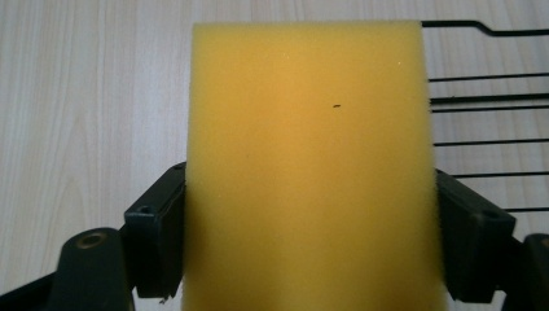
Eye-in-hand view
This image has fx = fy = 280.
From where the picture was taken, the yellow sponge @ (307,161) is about 3.0 in away.
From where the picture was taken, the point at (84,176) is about 7.2 in away.
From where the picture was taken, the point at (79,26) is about 8.0 in away.
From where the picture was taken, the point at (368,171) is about 3.0 in away.
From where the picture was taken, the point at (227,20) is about 8.0 in away.
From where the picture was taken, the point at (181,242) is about 3.0 in away.
